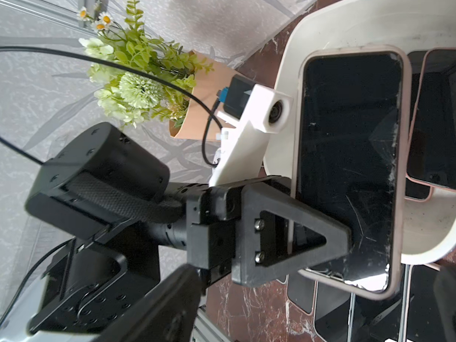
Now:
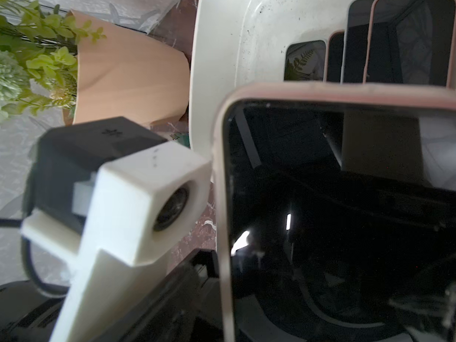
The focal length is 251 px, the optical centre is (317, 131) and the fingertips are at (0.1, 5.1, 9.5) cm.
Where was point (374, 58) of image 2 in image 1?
[426, 98]
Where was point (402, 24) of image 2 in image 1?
[455, 76]
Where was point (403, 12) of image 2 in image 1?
[454, 65]
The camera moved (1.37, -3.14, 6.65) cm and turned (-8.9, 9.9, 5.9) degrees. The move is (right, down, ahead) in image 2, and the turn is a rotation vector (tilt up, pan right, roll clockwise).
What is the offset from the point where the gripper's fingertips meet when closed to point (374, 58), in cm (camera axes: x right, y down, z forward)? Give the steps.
In image 1: (426, 98)
Lens distortion: small
With the camera's turn undone = (426, 98) rotated by (8.9, -9.9, -5.9) degrees = (375, 51)
Parallax in y = 51 − 58 = -7 px, too small to triangulate
Estimated depth ≈ 23.0 cm
Right of the camera ≈ 5.3 cm
Down from the camera ≈ -6.2 cm
From the fingertips = (right, down, depth) − fingertips = (5.3, -6.2, 23.0) − (0.1, 5.1, 9.5) = (5.2, -11.3, 13.5) cm
Between the fingers? no
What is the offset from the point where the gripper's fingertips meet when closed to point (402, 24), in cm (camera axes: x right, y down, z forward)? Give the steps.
In image 1: (455, 76)
Lens distortion: small
With the camera's turn undone = (455, 76) rotated by (8.9, -9.9, -5.9) degrees = (400, 28)
Parallax in y = 28 − 24 = 4 px, too small to triangulate
Estimated depth ≈ 22.2 cm
Right of the camera ≈ 7.5 cm
Down from the camera ≈ -8.8 cm
From the fingertips = (right, down, depth) − fingertips = (7.5, -8.8, 22.2) − (0.1, 5.1, 9.5) = (7.4, -13.9, 12.7) cm
Between the fingers? no
